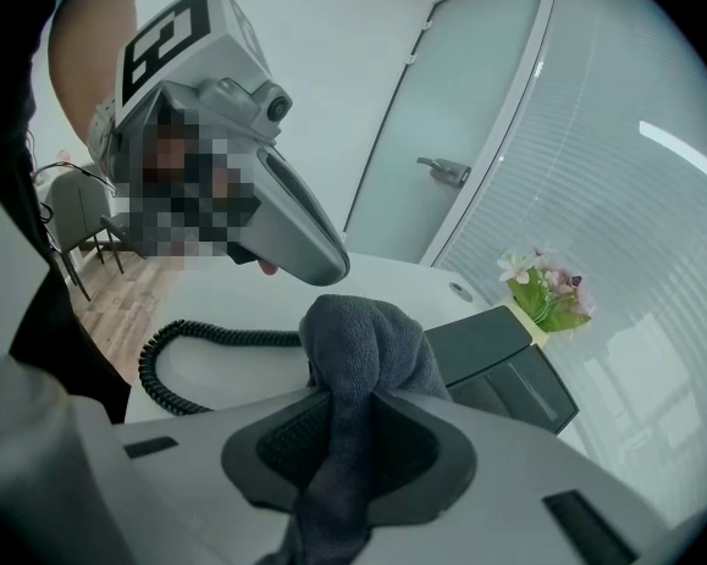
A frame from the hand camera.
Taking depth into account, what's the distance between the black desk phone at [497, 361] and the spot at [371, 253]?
The Euclidean distance from the black desk phone at [497, 361] to the spot at [371, 253] measures 0.954m.
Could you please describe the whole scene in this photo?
A gripper holds a dark grey cloth over a white desk, next to a black desk phone with a coiled cord. Another grey gripper-like device with a black-and-white marker is at the upper left, and pink and white flowers stand on the right. A frosted door, a glass panel with blinds and a grey chair are in the background.
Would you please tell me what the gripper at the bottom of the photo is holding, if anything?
A dark grey cloth
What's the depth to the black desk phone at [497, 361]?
The z-distance from the camera to the black desk phone at [497, 361] is 0.111m.
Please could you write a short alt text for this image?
A gripper with a grey cloth works beside a black desk phone on a white desk.
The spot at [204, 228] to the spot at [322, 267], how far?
The 3D distance between the spot at [204, 228] and the spot at [322, 267] comes to 0.061m.
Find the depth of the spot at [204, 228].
In this image, the depth of the spot at [204, 228] is roughly 0.066m.
